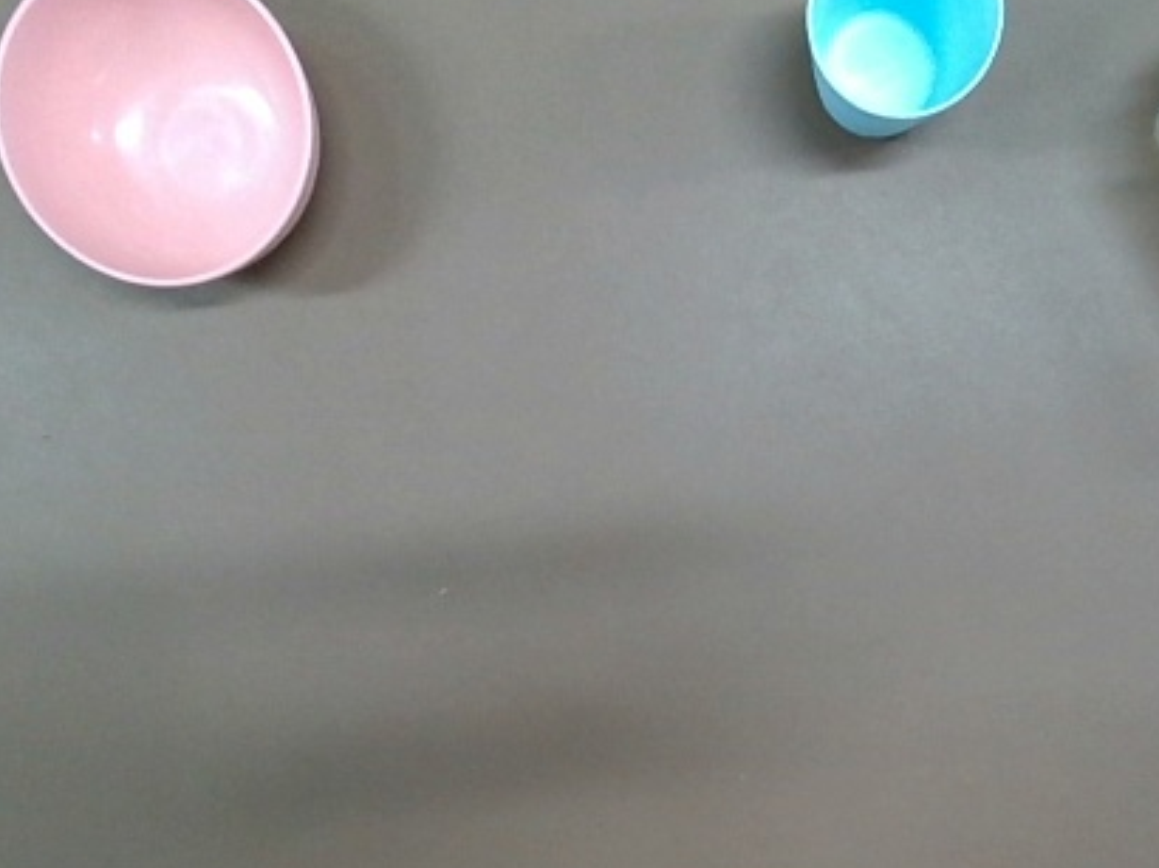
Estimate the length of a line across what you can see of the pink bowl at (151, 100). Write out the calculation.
Actual span ≈ 13.2 cm
Edges: (13, 185), (291, 46)
Span in pixels = √((291 − 13)² + (185 − 46)²) = 311 px
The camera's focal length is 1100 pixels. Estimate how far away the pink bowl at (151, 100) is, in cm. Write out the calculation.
Depth = focal length × actual span ÷ span in pixels = 1100 × 13.2 ÷ 311 = 46.7 cm
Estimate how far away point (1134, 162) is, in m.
0.503
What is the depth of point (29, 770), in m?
0.557
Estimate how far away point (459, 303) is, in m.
0.514
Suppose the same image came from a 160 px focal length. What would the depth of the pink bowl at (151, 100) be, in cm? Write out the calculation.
Depth = focal length × actual span ÷ span in pixels = 160 × 13.2 ÷ 311 = 6.8 cm
